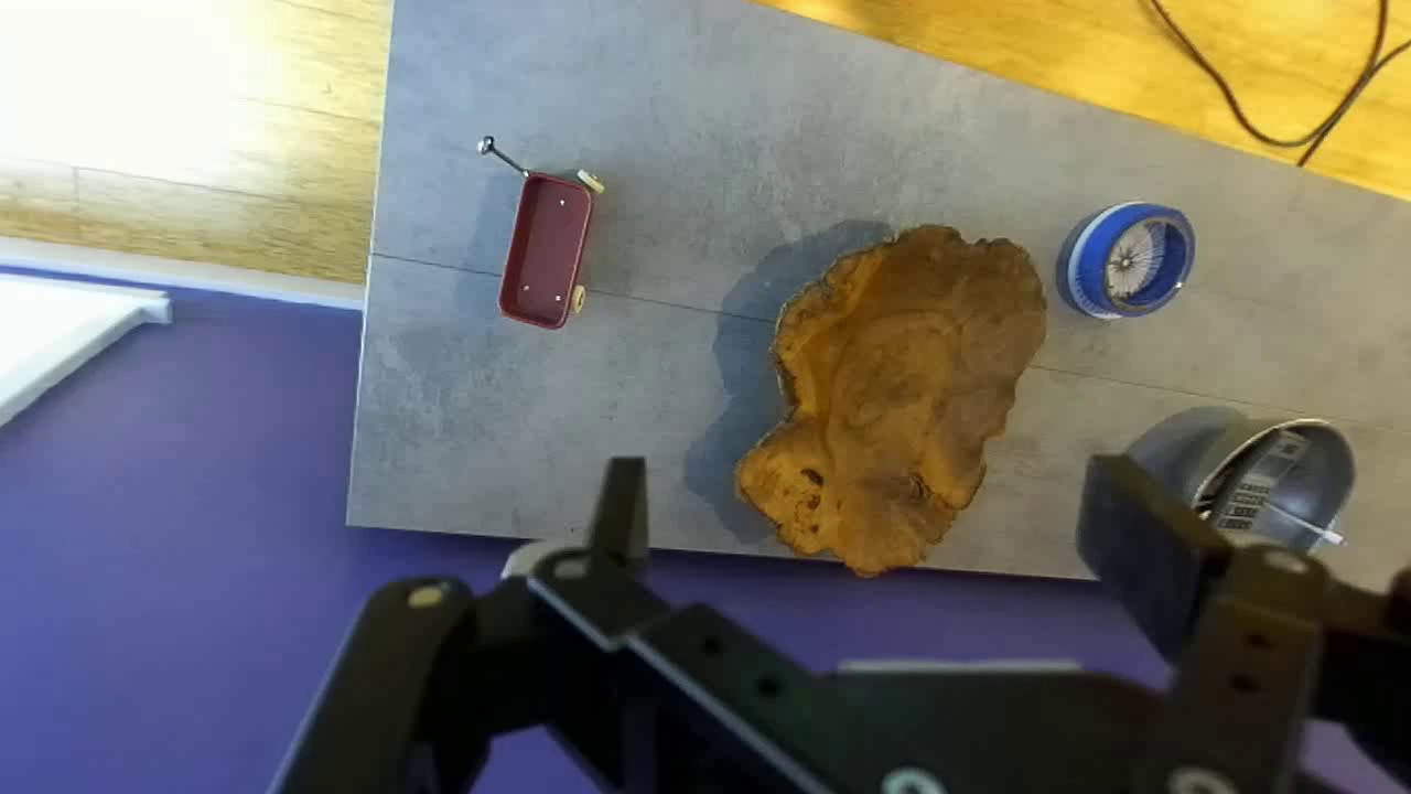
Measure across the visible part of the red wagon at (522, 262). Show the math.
Physical size ≈ 10.3 cm
Edge pixels: (512, 319), (540, 172)
Size in pixels = √((540 - 512)² + (319 - 172)²) = 150 px
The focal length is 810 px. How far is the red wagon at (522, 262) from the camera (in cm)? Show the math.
Depth = focal length × physical size / size in pixels = 810 × 10.3 / 150 = 55.6 cm
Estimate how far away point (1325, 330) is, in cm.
80.3
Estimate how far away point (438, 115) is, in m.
0.541
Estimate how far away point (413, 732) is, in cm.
8.6
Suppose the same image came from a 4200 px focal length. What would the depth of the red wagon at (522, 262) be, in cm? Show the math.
Depth = focal length × physical size / size in pixels = 4200 × 10.3 / 150 = 288.4 cm
